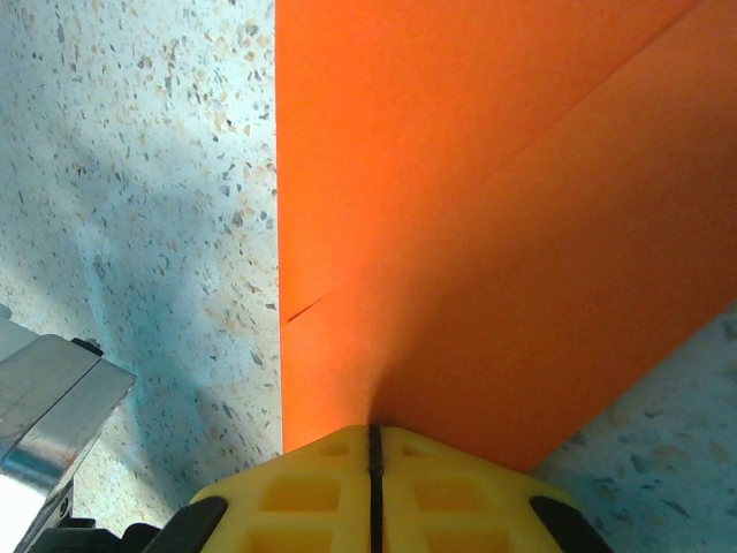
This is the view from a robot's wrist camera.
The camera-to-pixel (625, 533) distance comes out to 6.7 centimetres.
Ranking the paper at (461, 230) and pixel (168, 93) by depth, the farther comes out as pixel (168, 93).
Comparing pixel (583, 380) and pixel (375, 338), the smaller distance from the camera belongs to pixel (583, 380).
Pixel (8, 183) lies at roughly 18.8 centimetres from the camera.
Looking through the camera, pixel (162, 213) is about 12.1 centimetres away.
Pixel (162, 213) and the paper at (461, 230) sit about 8.8 centimetres from each other.
